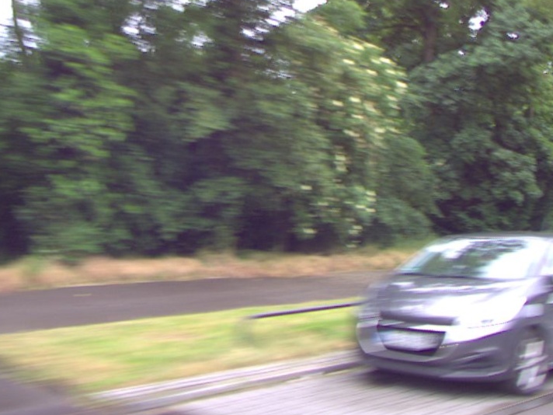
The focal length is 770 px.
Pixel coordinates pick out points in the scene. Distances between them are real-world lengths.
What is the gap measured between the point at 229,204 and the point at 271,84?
275 centimetres

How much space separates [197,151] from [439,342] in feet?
34.8

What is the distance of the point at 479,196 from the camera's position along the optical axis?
27732 mm

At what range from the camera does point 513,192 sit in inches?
1025

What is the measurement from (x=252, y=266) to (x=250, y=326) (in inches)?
285

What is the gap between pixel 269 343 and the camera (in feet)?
28.1

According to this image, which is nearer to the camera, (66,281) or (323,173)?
(66,281)

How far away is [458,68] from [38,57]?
16.5 metres

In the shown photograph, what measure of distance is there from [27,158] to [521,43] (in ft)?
56.4

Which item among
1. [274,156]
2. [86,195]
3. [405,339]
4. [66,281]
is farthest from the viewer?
[274,156]

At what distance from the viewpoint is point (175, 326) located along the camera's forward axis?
29.9ft

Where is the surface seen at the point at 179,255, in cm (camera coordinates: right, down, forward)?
(-205, 98, 1627)

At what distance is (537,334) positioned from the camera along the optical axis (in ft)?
25.0

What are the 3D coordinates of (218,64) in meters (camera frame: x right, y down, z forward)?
(-1.23, -2.89, 16.25)

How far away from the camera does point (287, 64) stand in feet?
62.3

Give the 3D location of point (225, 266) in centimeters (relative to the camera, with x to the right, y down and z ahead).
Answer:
(-108, 117, 1621)

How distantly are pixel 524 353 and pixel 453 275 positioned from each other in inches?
39.8

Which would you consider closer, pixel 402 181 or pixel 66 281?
pixel 66 281

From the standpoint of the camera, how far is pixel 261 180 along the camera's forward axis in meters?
17.4

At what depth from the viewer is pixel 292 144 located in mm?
16233

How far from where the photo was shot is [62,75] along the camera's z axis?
13.4 metres

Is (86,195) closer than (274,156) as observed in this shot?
Yes

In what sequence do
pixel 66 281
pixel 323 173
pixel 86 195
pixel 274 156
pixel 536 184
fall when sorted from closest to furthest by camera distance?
pixel 66 281 < pixel 86 195 < pixel 274 156 < pixel 323 173 < pixel 536 184
